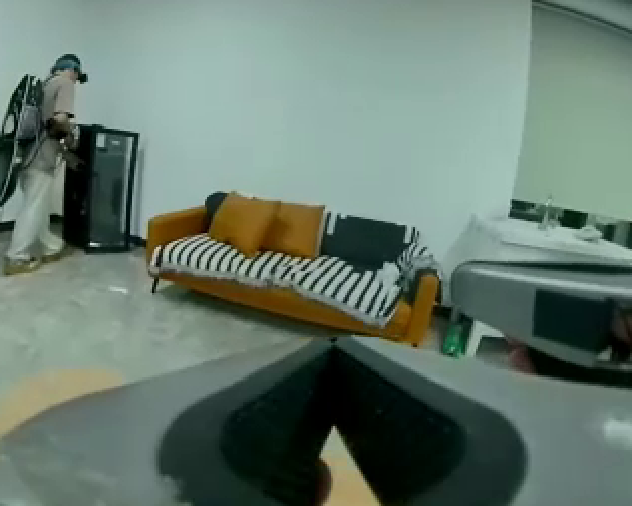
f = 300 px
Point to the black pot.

Not in the image.

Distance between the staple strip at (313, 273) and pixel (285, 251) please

No staple strip in view.

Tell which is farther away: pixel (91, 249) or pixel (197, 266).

Pixel (91, 249).

